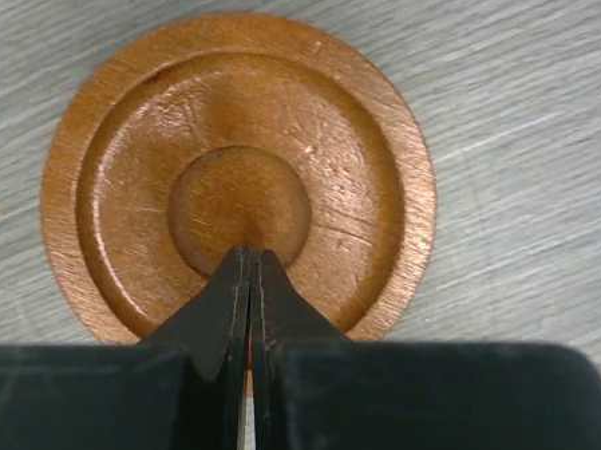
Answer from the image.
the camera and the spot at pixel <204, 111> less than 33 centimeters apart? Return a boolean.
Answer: true
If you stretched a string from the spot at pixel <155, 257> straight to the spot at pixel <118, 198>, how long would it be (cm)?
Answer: approx. 2.0 centimeters
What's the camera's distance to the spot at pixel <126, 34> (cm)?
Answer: approx. 14.0 centimeters
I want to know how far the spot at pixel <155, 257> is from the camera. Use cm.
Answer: approx. 14.9 centimeters
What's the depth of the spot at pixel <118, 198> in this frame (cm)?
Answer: approx. 14.4 centimeters
